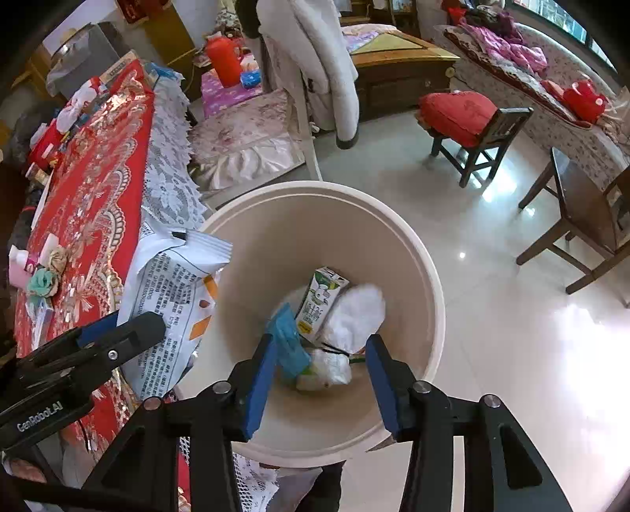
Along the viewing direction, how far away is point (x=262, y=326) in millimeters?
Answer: approx. 399 mm
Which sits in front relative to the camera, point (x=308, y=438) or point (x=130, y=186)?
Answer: point (x=308, y=438)
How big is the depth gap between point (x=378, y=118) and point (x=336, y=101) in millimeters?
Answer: approx. 736 mm
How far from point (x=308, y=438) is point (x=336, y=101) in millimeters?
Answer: approx. 647 mm
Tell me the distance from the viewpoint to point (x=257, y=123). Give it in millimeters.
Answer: approx. 647 mm
